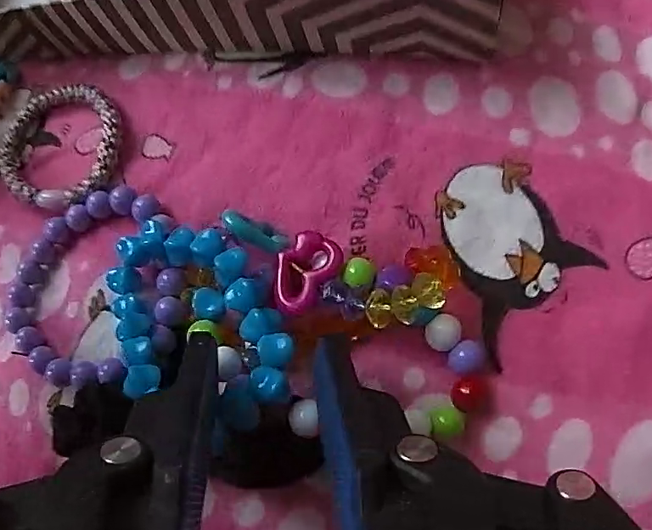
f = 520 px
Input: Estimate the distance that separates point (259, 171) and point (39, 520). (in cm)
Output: Straight line: 12.4 centimetres.
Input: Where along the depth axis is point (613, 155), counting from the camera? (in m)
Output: The camera is 0.148 metres from point (613, 155).
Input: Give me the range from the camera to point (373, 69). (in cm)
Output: Roughly 17.1 centimetres from the viewpoint.
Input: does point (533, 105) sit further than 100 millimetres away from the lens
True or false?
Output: true
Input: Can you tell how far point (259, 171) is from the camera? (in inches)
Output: Close to 6.5 inches.
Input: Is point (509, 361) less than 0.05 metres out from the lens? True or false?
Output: false
